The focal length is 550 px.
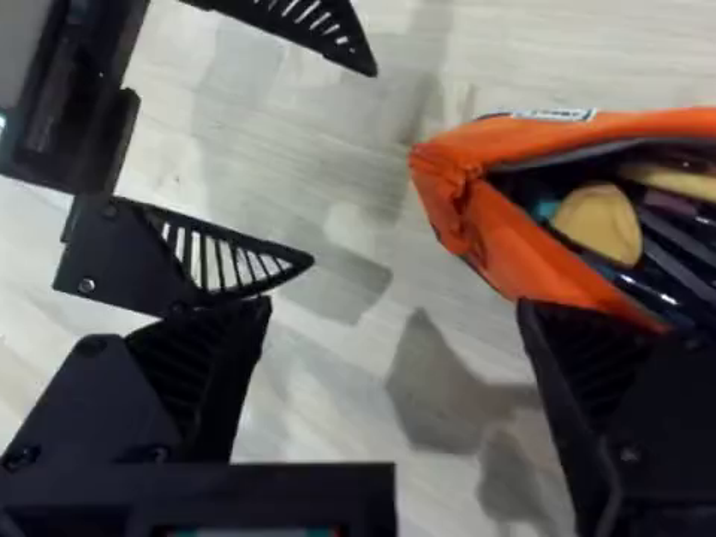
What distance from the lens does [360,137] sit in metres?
0.357

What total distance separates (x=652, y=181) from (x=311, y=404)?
236 mm

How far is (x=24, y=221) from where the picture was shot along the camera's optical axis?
52.8 cm

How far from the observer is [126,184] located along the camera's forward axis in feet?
1.524

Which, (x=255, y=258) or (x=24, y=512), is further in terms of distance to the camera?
(x=255, y=258)

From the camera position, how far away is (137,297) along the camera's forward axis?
0.225m

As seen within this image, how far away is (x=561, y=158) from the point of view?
0.671 feet

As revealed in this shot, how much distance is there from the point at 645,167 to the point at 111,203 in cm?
22.3

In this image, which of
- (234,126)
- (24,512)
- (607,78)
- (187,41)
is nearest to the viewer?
(24,512)

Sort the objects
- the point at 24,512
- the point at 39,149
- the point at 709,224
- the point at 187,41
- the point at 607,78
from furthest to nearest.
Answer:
the point at 187,41
the point at 607,78
the point at 709,224
the point at 39,149
the point at 24,512

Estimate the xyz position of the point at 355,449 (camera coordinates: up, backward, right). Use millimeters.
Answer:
(-110, -332, -1)

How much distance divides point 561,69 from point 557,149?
12.4cm

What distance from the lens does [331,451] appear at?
1.118ft

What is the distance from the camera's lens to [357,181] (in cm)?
35.5

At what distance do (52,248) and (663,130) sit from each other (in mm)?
497

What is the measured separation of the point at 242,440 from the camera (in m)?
0.376

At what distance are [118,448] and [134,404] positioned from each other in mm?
13

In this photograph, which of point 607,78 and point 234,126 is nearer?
point 607,78

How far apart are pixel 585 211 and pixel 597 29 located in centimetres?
11.8

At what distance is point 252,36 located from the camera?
415 mm

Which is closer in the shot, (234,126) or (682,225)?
(682,225)

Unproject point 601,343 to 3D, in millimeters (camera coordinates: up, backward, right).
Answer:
(-21, -145, 66)

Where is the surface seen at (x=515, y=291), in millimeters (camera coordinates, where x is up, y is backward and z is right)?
(-10, -237, 69)
